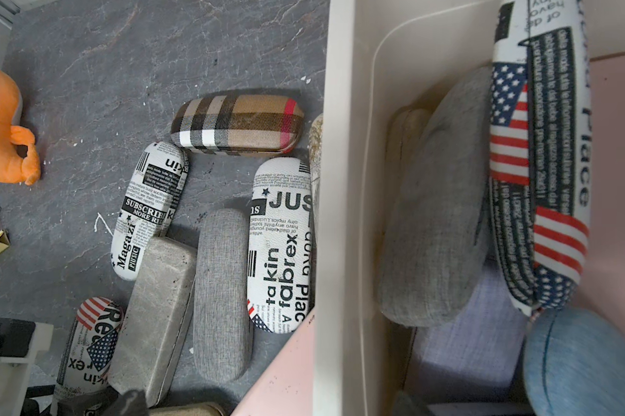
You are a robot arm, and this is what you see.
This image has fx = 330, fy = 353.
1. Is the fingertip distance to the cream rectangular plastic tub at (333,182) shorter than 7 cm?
No
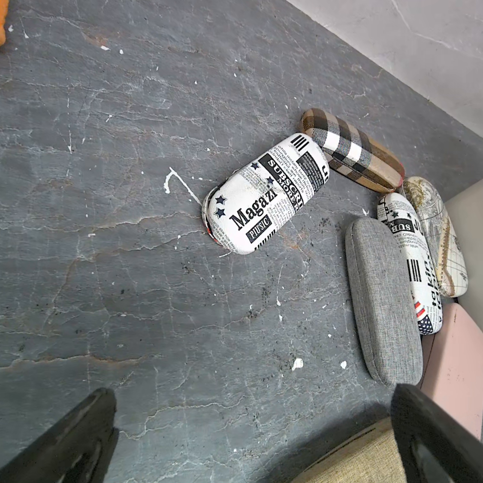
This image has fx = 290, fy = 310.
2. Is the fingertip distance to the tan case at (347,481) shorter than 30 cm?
Yes
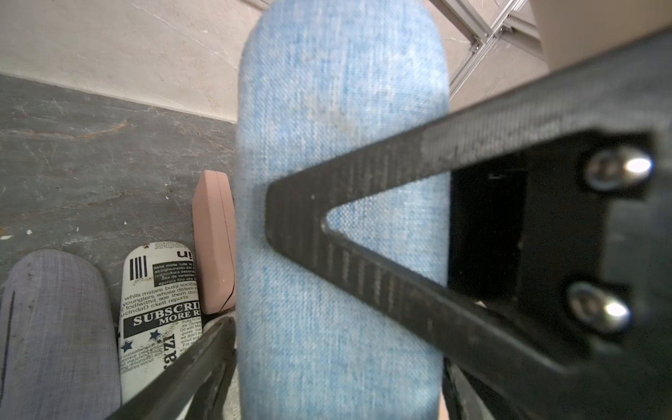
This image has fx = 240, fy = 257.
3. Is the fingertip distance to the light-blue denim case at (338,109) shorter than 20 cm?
Yes
